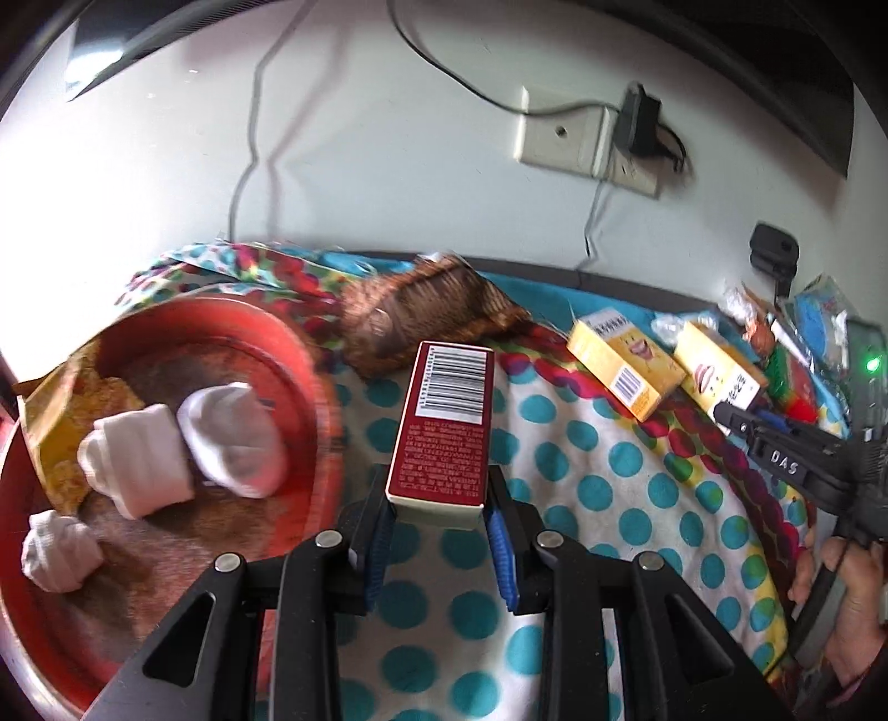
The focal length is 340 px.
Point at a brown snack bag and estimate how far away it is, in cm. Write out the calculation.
Pixel: (439, 301)
Opposite edges: (343, 337), (492, 284)
Apparent span = √((492 - 343)² + (337 - 284)²) = 158 px
True span ≈ 11.7 cm
Depth = focal length × true span / apparent span = 340 × 11.7 / 158 = 25.2 cm
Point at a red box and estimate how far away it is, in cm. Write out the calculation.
Pixel: (436, 484)
Opposite edges: (399, 427), (488, 441)
Apparent span = √((488 - 399)² + (441 - 427)²) = 90 px
True span ≈ 2.7 cm
Depth = focal length × true span / apparent span = 340 × 2.7 / 90 = 10.2 cm
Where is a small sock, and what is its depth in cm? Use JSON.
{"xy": [232, 436], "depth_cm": 13.9}
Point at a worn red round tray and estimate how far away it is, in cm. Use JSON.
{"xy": [198, 351], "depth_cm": 23.3}
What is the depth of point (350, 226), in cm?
34.7
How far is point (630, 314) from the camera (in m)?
0.30
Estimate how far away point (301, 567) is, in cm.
6.3
